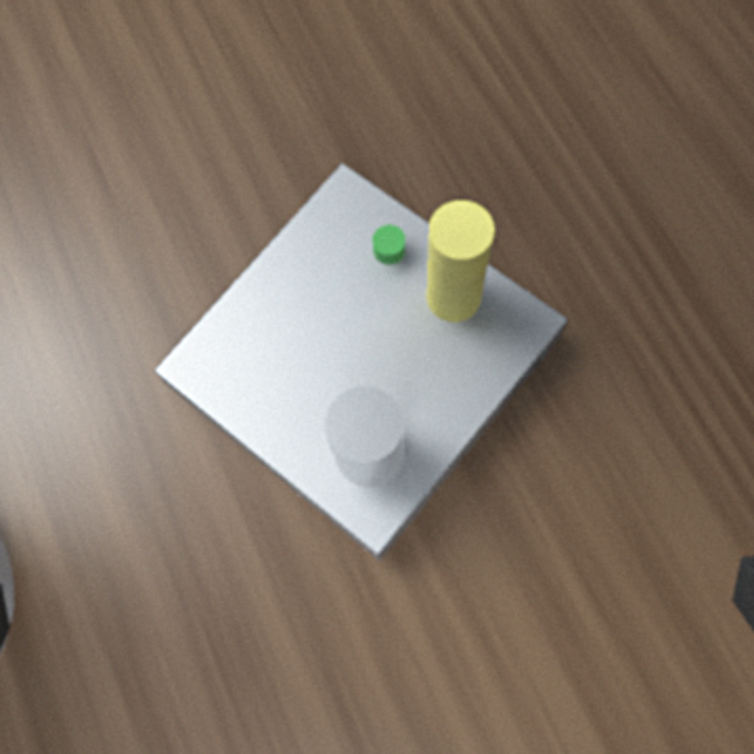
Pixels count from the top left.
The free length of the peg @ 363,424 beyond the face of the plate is 0.037 m.
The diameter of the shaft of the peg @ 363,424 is 0.023 m.
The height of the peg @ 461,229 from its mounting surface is 0.050 m.
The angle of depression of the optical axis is 72°.
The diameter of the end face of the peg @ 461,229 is 0.019 m.
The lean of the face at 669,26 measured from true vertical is 90°.
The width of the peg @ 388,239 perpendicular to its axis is 0.011 m.
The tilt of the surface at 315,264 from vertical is 90°.
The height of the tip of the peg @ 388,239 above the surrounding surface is 0.008 m.
